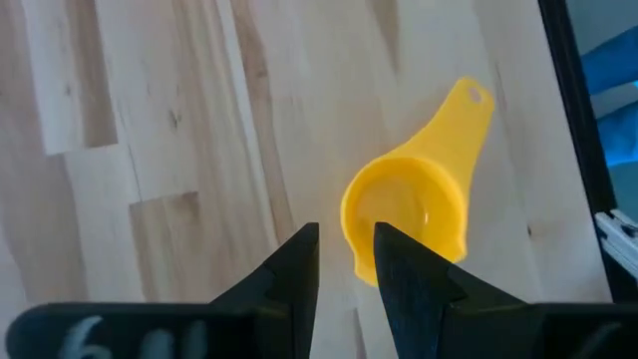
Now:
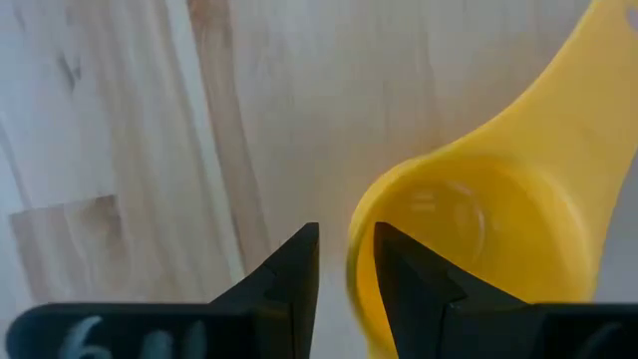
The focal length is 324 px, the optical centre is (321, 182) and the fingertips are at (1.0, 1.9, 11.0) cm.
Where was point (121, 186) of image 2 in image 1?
[201, 186]
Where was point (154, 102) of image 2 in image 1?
[224, 136]
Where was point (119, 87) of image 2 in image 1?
[203, 127]
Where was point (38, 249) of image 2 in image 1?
[145, 227]
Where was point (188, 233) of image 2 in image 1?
[242, 216]
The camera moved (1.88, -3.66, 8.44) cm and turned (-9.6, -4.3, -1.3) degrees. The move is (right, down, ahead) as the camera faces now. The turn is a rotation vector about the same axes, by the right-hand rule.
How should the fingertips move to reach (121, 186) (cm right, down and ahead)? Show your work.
In image 1: (201, 186)
Lens distortion: small
Corrected for the turn = (201, 186) rotated by (9.6, 4.3, 1.3) degrees = (227, 129)
Disparity in x = 227 − 121 = 106 px
Pixels from centre = 227 − 321 = -94 px
Depth = (focal length × move right − pixels from centre × move ahead) ÷ disparity = (324 × 1.88 − (-94) × 8.44) ÷ 106 = (609.12 − (-793.36)) ÷ 106 = 1402.48 ÷ 106 = 13.2 cm
Right of the camera = (x − centre x) × depth ÷ focal length = (121 − 321) × 13.2 ÷ 324 = -8.1 cm
Down from the camera = (y − centre y) × depth ÷ focal length = (186 − 182) × 13.2 ÷ 324 = 0.2 cm
Offset = (right, down, depth) − fingertips = (-8.1, 0.2, 13.2) − (1.0, 1.9, 11.0) = (-9.1, -1.7, 2.2) cm
Would closing now pinch that exact spot? no
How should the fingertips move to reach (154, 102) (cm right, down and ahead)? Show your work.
In image 1: (224, 136)
Lens distortion: small
Corrected for the turn = (224, 136) rotated by (9.6, 4.3, 1.3) degrees = (248, 78)
Disparity in x = 248 − 154 = 94 px
Pixels from centre = 248 − 321 = -73 px
Depth = (focal length × move right − pixels from centre × move ahead) ÷ disparity = (324 × 1.88 − (-73) × 8.44) ÷ 94 = (609.12 − (-616.12)) ÷ 94 = 1225.24 ÷ 94 = 13.0 cm
Right of the camera = (x − centre x) × depth ÷ focal length = (154 − 321) × 13.0 ÷ 324 = -6.7 cm
Down from the camera = (y − centre y) × depth ÷ focal length = (102 − 182) × 13.0 ÷ 324 = -3.2 cm
Offset = (right, down, depth) − fingertips = (-6.7, -3.2, 13.0) − (1.0, 1.9, 11.0) = (-7.7, -5.1, 2.0) cm
Would closing now pinch that exact spot? no
